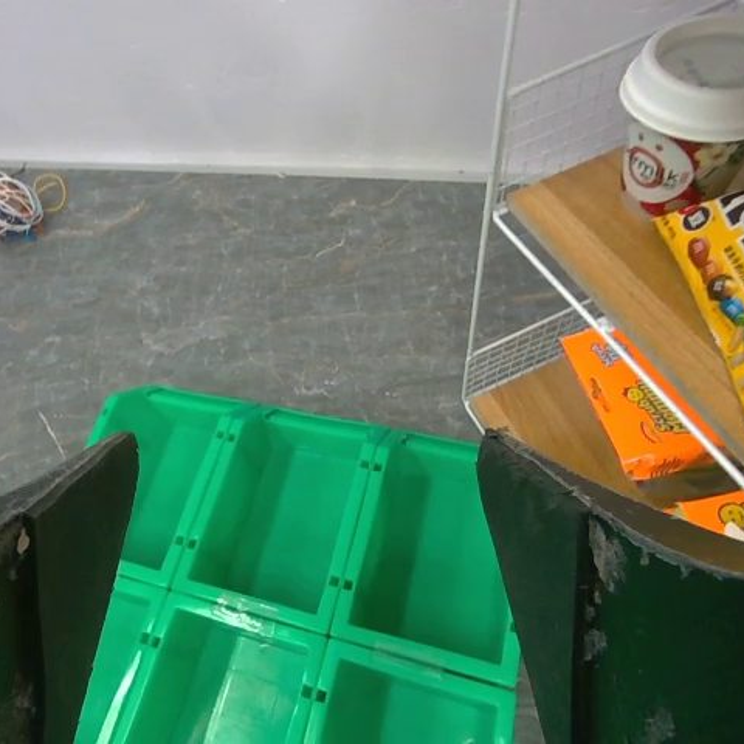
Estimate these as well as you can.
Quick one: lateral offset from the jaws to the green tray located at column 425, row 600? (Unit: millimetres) 91 to the right
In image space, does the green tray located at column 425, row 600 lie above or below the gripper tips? below
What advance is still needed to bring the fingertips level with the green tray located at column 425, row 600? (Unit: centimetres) 8.1
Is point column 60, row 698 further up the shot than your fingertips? no
